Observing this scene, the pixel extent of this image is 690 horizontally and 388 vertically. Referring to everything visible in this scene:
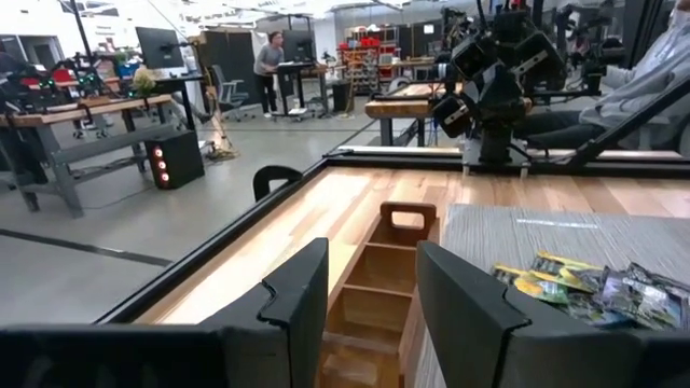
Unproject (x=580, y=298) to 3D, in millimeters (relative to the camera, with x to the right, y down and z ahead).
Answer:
(231, 100, 343)

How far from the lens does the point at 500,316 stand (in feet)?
0.205

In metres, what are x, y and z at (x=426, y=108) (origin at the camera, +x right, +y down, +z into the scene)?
(0.399, -0.448, 1.768)

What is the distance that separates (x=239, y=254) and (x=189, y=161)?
142.47 inches

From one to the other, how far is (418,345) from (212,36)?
5967mm

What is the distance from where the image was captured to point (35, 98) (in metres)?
2.981

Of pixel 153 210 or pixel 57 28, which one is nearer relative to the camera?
pixel 153 210

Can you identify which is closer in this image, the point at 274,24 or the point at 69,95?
the point at 69,95

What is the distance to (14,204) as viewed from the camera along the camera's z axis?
11.258ft

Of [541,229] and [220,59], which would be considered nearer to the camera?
[541,229]

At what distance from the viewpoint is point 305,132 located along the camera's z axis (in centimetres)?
508.5

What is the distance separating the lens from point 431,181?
70.3 cm

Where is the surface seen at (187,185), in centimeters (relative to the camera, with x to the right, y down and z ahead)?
(-166.2, -11.2, 360.2)

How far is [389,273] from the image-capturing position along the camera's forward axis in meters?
0.388

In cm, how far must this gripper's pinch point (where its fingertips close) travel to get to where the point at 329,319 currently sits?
20.6

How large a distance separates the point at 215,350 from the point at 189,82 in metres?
5.376

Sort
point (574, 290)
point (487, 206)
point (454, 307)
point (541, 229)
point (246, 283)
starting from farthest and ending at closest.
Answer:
1. point (487, 206)
2. point (541, 229)
3. point (246, 283)
4. point (574, 290)
5. point (454, 307)

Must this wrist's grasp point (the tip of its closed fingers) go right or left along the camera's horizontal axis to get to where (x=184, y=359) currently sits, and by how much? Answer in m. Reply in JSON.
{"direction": "left", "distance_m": 0.026}

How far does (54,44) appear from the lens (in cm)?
401.1

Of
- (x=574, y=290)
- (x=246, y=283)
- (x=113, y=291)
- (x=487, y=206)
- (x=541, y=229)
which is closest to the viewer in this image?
(x=574, y=290)

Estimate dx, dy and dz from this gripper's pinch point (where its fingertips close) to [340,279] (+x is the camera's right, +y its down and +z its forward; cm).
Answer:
(-1.7, 6.1, 22.6)

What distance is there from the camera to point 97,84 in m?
3.395

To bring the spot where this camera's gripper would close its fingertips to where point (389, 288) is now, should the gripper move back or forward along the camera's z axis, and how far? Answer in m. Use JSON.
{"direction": "forward", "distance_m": 0.273}

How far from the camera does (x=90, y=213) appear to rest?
308.5cm

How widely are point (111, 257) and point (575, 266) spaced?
8.869 feet

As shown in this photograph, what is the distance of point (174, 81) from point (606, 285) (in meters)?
4.626

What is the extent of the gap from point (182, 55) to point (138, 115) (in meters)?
1.244
